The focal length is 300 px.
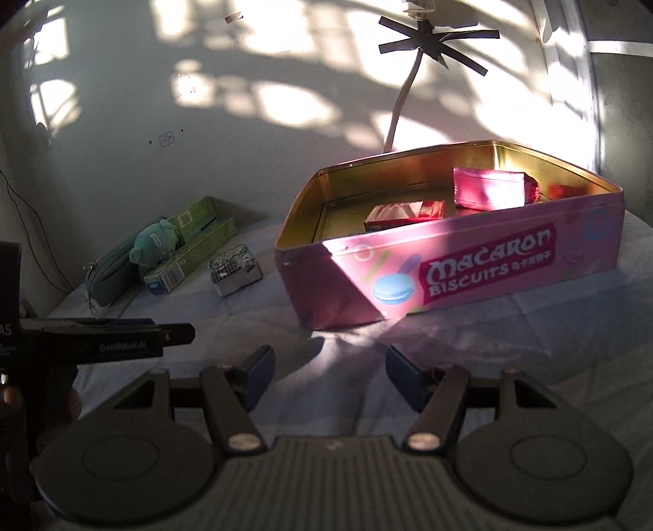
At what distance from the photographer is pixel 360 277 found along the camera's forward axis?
0.21 m

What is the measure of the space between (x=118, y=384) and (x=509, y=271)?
0.36 m

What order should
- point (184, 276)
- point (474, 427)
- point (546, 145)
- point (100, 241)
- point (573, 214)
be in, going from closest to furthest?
1. point (474, 427)
2. point (573, 214)
3. point (184, 276)
4. point (546, 145)
5. point (100, 241)

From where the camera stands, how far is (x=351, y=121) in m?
0.47

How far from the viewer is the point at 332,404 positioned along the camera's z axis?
0.581ft

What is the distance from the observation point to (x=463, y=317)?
0.675 feet

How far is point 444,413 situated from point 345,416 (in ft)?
0.37

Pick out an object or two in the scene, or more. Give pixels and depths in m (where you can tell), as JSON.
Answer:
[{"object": "small tissue pack", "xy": [235, 270], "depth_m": 0.321}, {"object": "teal plush toy", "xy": [153, 243], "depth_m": 0.377}, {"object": "pink macaron biscuit tin", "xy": [469, 270], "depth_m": 0.199}, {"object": "teal pencil pouch", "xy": [108, 278], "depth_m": 0.376}, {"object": "cable", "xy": [398, 106]}]

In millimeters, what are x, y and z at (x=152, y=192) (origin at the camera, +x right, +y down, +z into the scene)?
(-375, -185, 530)

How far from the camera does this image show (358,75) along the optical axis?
423 millimetres

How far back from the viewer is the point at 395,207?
0.35m

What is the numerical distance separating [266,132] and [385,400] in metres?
0.48

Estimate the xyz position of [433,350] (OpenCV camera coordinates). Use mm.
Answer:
(66, 45, 191)

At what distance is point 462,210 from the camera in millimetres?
359

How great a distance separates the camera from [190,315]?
0.31 meters

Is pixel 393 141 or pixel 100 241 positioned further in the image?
pixel 100 241

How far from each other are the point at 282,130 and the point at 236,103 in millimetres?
98
